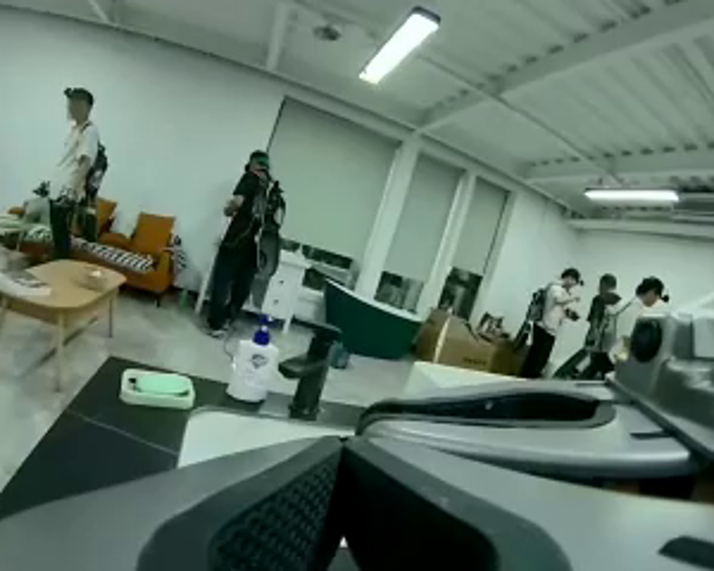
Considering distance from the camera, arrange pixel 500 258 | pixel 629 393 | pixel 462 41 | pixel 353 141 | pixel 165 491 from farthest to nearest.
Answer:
pixel 500 258 > pixel 353 141 > pixel 462 41 > pixel 629 393 > pixel 165 491

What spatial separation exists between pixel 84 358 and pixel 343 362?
6.921 feet

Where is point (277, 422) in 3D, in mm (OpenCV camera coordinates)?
(-141, 248, 616)

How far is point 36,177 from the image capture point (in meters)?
2.846

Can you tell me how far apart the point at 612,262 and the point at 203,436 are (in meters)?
5.615

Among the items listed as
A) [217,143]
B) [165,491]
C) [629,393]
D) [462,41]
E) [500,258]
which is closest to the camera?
[165,491]

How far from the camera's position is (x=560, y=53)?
6.984 feet

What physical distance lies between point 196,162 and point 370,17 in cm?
226.3

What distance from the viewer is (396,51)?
2303mm

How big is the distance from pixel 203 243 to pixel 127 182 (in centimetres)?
105.5

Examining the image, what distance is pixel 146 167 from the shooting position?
328.7 centimetres

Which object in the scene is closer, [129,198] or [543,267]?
[129,198]

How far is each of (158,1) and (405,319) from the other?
161.92 inches

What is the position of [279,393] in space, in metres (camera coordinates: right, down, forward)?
(-0.158, 0.226, 0.719)

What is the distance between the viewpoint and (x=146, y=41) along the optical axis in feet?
9.907

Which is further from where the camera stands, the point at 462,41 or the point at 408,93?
the point at 408,93

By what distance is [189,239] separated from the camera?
3570 millimetres

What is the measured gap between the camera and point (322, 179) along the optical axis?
4.080m

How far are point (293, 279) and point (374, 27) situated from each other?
2.463 m

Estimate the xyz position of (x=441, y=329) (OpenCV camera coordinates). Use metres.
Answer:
(0.997, 0.522, 4.193)

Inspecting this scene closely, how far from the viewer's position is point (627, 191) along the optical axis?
3488mm

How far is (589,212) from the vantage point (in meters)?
4.901

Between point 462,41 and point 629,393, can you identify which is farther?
point 462,41
